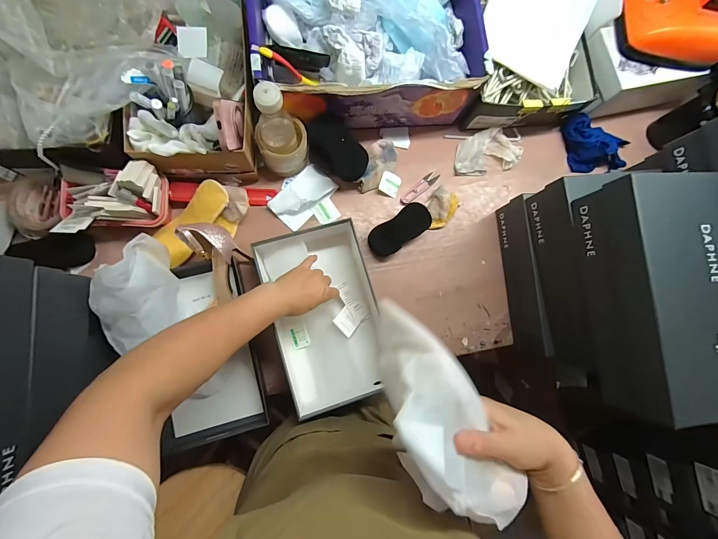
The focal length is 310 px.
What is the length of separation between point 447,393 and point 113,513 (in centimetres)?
26.1

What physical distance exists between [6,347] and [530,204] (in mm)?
755

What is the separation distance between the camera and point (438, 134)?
67.5cm

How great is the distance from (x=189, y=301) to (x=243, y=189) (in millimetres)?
235

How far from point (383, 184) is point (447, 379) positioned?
0.43 meters

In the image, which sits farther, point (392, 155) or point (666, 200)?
point (392, 155)

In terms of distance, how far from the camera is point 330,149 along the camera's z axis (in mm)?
588

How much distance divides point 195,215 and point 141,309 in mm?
196

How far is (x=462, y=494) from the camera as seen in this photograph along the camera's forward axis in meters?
0.26

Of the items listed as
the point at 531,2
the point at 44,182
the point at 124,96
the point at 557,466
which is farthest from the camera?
the point at 531,2

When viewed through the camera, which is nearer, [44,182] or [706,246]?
[706,246]

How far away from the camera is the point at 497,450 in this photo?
29.0 cm

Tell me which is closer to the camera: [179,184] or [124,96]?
[124,96]

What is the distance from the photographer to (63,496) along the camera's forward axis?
0.18 m

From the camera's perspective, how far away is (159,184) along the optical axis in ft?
1.74

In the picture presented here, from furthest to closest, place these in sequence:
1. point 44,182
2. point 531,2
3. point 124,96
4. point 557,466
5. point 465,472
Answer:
point 531,2 > point 44,182 > point 124,96 > point 557,466 > point 465,472

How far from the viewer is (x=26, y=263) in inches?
14.58

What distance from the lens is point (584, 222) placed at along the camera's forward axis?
44.8 centimetres

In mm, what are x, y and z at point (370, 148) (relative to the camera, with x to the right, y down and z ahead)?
(24, -249, 640)

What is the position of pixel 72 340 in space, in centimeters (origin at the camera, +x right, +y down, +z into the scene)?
(-39.8, 9.9, 43.2)

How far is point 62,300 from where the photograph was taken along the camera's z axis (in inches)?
16.44

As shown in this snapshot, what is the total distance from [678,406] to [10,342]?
74.9 centimetres

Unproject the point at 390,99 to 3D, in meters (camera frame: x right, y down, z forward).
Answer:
(0.058, -0.306, 0.558)
